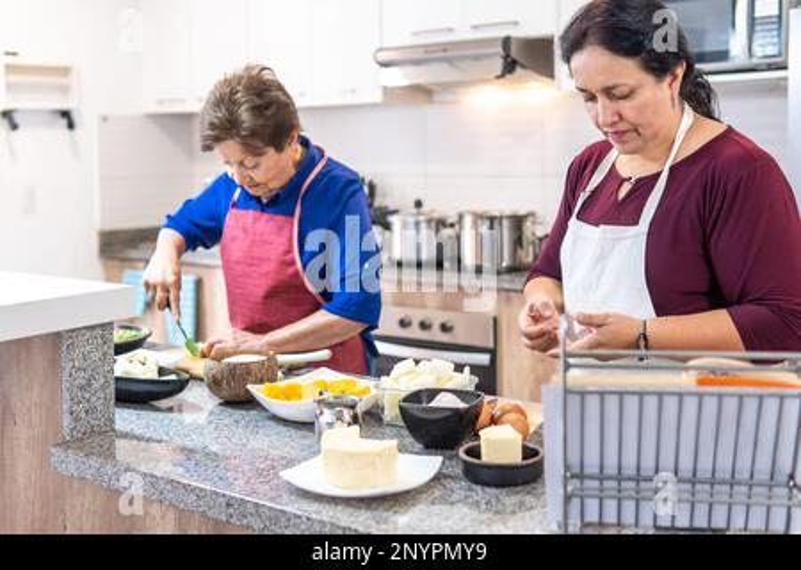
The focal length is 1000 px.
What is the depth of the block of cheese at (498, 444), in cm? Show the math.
Opposite edges: (479, 444), (522, 444)
Physical size ≈ 6.8 cm
Apparent size = 522 − 479 = 43 px
Distance = focal length × physical size / apparent size = 1000 × 6.8 / 43 = 158.1 cm
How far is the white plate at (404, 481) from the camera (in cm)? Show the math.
Opposite edges: (279, 473), (440, 469)
Physical size ≈ 25.0 cm
Apparent size = √((440 − 279)² + (473 − 469)²) = 161 px
Distance = focal length × physical size / apparent size = 1000 × 25.0 / 161 = 155.3 cm
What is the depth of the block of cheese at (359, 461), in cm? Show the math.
Opposite edges: (320, 455), (399, 455)
Physical size ≈ 11.8 cm
Apparent size = 399 − 320 = 79 px
Distance = focal length × physical size / apparent size = 1000 × 11.8 / 79 = 149.4 cm
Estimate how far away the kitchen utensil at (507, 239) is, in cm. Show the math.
Opposite edges: (507, 212), (507, 272)
Physical size ≈ 24.3 cm
Apparent size = 272 − 212 = 60 px
Distance = focal length × physical size / apparent size = 1000 × 24.3 / 60 = 405.0 cm
